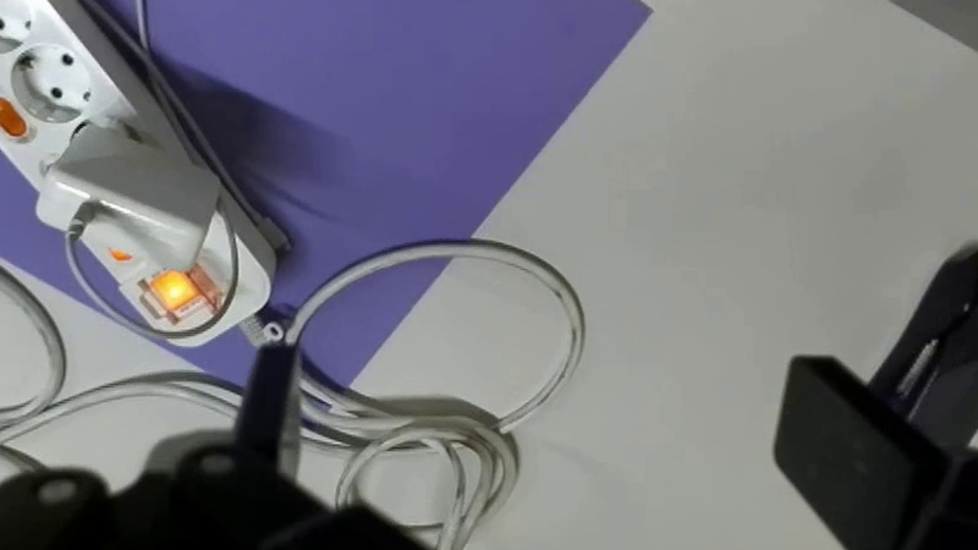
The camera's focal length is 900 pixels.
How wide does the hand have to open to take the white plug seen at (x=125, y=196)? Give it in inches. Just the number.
2.9

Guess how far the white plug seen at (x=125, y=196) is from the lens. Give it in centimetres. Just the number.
39.5

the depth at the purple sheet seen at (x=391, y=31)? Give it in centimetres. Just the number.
47.4

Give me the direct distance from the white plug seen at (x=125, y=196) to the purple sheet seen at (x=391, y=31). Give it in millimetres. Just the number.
171

